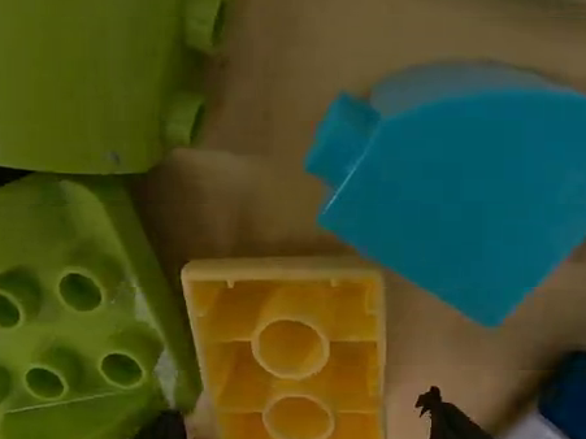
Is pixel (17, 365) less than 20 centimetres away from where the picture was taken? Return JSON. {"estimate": true}
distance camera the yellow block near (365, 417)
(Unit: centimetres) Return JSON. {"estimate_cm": 9.2}
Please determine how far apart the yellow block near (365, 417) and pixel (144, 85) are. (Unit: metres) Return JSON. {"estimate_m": 0.068}
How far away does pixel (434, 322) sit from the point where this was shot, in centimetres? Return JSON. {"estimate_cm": 10.6}
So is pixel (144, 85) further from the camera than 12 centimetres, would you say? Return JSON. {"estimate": false}
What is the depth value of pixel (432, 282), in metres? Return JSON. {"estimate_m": 0.067}
